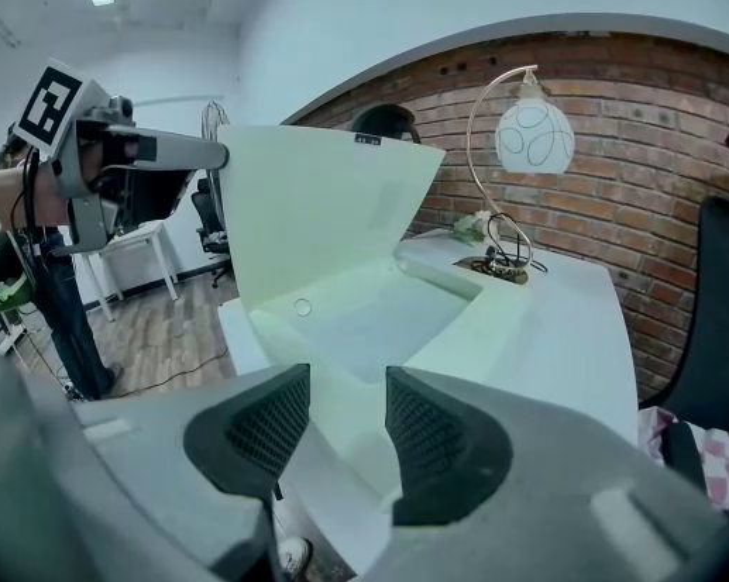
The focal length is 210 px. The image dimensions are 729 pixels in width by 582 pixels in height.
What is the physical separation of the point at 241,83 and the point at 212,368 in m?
2.90

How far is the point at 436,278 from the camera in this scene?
0.38m

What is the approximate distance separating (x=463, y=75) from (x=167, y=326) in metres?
2.39

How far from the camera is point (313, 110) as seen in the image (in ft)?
3.74

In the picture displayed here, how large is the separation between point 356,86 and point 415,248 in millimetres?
928

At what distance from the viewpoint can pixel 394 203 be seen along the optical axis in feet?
1.08

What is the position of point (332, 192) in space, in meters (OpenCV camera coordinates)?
(-0.039, -0.120, 0.240)

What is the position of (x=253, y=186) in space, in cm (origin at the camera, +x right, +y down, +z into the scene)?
(-11.1, -10.1, 17.9)

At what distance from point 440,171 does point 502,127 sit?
56.8cm

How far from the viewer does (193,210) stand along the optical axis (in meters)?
1.92

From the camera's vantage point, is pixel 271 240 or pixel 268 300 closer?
pixel 271 240

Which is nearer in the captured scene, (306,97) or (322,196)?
(322,196)

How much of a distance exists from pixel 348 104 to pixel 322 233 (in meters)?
1.15

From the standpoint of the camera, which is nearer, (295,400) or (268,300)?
(295,400)

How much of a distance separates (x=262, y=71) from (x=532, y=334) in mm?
2434

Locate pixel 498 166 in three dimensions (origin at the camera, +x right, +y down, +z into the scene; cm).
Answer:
(46.9, -40.9, 59.3)

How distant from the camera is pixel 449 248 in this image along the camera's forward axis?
24.10 inches

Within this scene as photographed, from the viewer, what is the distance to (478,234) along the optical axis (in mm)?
631

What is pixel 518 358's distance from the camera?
0.828 ft

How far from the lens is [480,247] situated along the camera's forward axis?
2.008 feet

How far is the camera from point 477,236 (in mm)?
636

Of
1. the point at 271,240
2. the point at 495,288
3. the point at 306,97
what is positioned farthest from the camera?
the point at 306,97

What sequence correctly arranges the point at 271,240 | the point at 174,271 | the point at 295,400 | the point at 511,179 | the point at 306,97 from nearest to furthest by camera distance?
the point at 295,400
the point at 271,240
the point at 511,179
the point at 306,97
the point at 174,271
